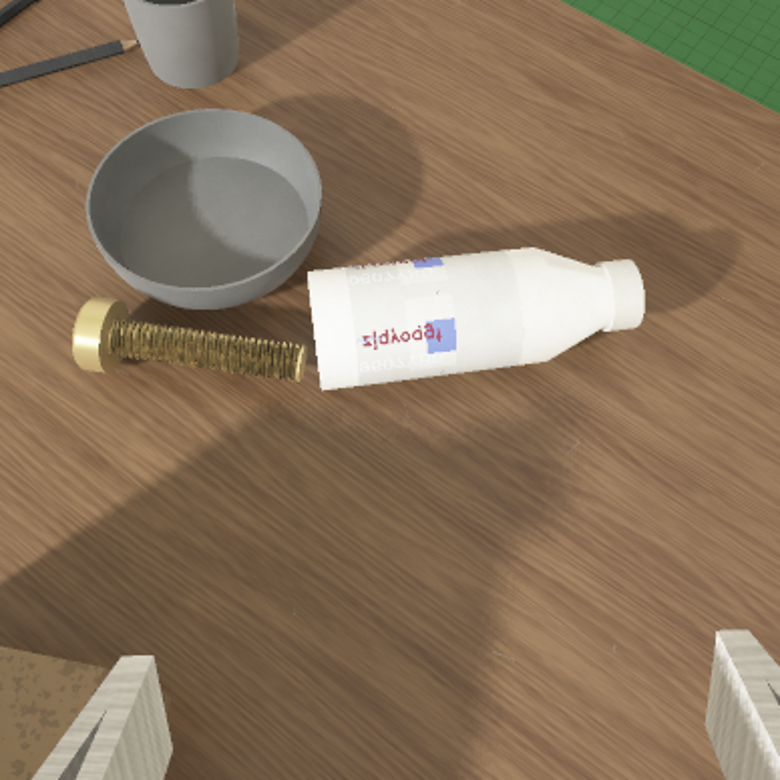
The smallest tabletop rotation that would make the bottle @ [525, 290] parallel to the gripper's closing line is 8 deg.
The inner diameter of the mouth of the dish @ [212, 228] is 9.6 cm.
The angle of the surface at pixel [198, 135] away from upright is 13 deg.
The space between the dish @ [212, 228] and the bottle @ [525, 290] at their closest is 1.1 cm.
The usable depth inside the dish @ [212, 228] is 2.5 cm.
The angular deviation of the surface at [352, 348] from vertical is 40 deg.
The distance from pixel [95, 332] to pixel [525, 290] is 17.0 cm.
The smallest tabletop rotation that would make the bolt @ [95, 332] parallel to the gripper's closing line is 9 deg.
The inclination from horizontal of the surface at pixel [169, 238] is 0 deg.
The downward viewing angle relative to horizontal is 65 deg.
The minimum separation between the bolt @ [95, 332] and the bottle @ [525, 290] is 0.4 cm.
